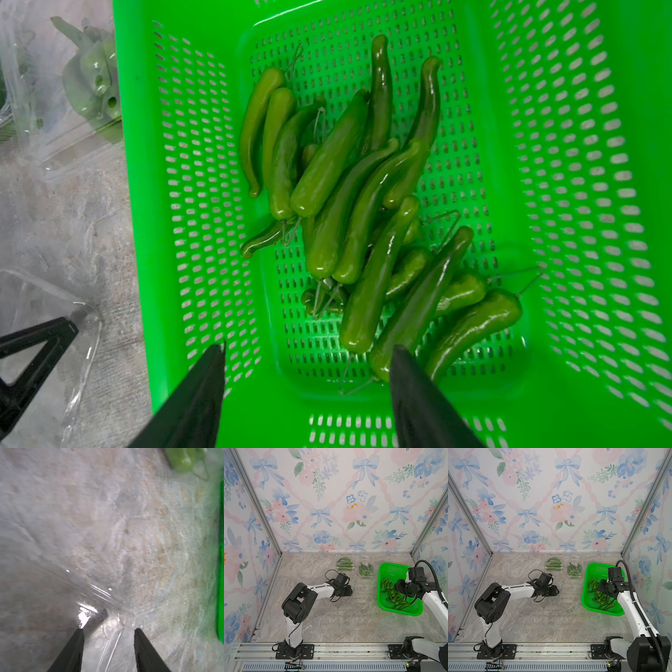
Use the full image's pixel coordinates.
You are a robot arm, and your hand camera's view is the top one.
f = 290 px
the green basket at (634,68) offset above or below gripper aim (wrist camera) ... Up by 7.7 centimeters
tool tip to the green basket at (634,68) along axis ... 7.1 centimeters
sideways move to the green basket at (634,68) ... Right by 13.4 centimeters
